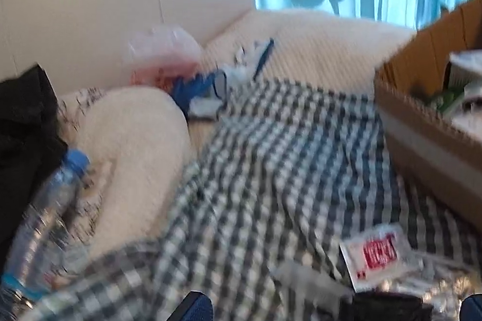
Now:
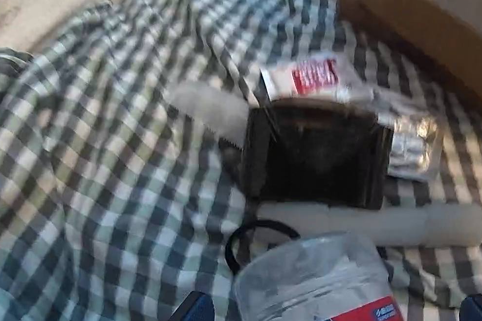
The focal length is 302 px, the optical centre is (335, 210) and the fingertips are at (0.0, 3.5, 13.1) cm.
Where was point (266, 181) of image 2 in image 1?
out of view
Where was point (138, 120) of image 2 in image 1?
[254, 291]
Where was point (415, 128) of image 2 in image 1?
[452, 289]
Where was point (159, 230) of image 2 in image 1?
out of view
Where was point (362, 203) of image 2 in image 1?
out of view
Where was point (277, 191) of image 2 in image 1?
out of view
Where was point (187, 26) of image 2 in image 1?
[275, 202]
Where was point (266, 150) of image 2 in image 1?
out of view
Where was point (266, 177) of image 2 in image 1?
out of view
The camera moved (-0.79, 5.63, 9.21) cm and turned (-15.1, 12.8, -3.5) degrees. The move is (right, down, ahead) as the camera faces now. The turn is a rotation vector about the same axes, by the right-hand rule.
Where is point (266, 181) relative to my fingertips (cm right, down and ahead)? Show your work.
Match in image 1: out of view, so can't triangulate
Depth ≈ 14.6 cm
Right of the camera = (x - centre x) * depth / focal length = (266 - 335) * 14.6 / 302 = -3.3 cm
Down from the camera = (y - centre y) * depth / focal length = (181 - 210) * 14.6 / 302 = -1.4 cm
From the fingertips = (right, down, depth) - fingertips = (-3.3, -1.4, 14.6) - (0.0, 3.5, 13.1) = (-3.3, -4.9, 1.5) cm
If I closed now, would that point be between the fingertips? no
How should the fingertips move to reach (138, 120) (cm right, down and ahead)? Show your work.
Match in image 1: (254, 291)
Lens distortion: too large to triangulate
Depth ≈ 15.4 cm
Right of the camera ≈ -12.4 cm
Down from the camera ≈ -5.7 cm
From the fingertips = (right, down, depth) - fingertips = (-12.4, -5.7, 15.4) - (0.0, 3.5, 13.1) = (-12.4, -9.2, 2.3) cm
If I closed now, would that point be between the fingertips? no
